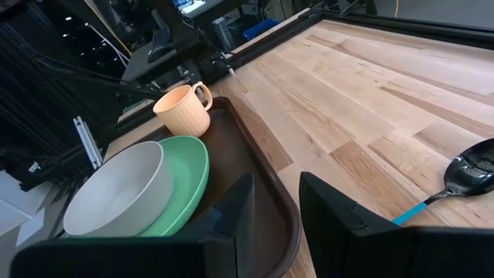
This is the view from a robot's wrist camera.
> With the gripper fixed, is moving the blue handle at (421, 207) to the right what it would take to align them?
1: Yes
2: No
2: No
> Is the cup situated farther than 93 cm from the tips of the gripper's fingers, straight-line?
1: Yes
2: No
2: No
> With the cup as the destination, does the blue handle travel closer to the camera or farther from the camera?
1: farther
2: closer
1: farther
> Gripper should back off from the blue handle. Down or up in the image?
1: down
2: up
2: up
